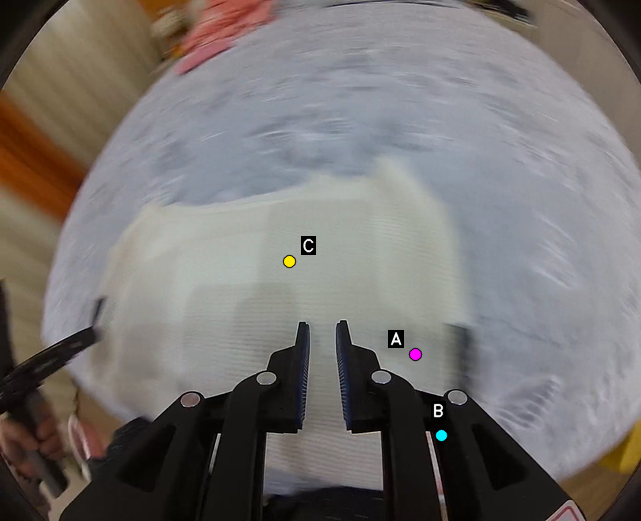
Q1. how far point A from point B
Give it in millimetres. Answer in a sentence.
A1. I'd say 124mm.

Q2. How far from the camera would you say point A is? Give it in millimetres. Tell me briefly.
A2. Close to 181mm.

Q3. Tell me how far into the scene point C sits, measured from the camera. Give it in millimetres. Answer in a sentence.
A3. It's roughly 238mm from the lens.

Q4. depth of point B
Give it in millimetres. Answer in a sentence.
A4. Point B sits about 63mm away.

